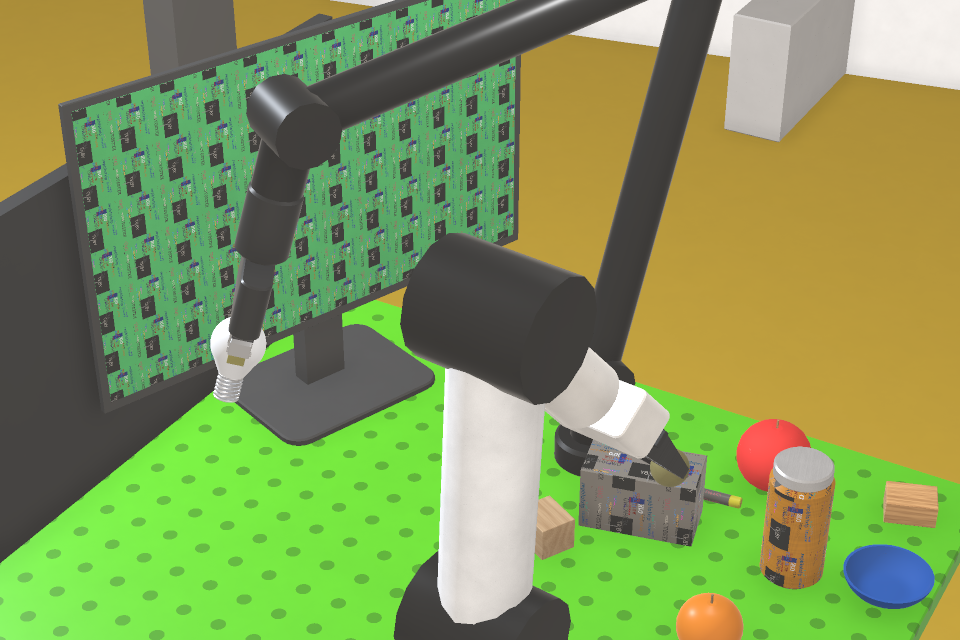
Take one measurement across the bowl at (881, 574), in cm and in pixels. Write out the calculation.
Actual size ~ 9.1 cm
Edges: (844, 562), (930, 590)
Size in pixels = sqrt((930 - 844)**2 + (590 - 562)**2) = 90 px
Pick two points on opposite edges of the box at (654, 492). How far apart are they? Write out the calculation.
Actual size ~ 13.1 cm
Edges: (580, 480), (702, 501)
Size in pixels = sqrt((702 - 580)**2 + (501 - 480)**2) = 124 px
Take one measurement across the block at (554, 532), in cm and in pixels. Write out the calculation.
Actual size ~ 5.5 cm
Edges: (553, 555), (557, 503)
Size in pixels = sqrt((557 - 553)**2 + (555 - 503)**2) = 52 px
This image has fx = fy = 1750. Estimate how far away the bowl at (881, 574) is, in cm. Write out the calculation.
Depth = focal length * actual size / size in pixels = 1750 * 9.1 / 90 = 176.9 cm
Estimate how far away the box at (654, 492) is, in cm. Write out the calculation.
Depth = focal length * actual size / size in pixels = 1750 * 13.1 / 124 = 184.9 cm
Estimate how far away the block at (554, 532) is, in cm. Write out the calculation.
Depth = focal length * actual size / size in pixels = 1750 * 5.5 / 52 = 185.1 cm
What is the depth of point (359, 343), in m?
2.191
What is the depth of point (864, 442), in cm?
333.1
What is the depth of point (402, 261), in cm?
211.6
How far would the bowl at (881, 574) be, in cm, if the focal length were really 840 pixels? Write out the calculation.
Depth = focal length * actual size / size in pixels = 840 * 9.1 / 90 = 84.9 cm
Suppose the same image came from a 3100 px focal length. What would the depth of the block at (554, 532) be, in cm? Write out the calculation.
Depth = focal length * actual size / size in pixels = 3100 * 5.5 / 52 = 327.9 cm
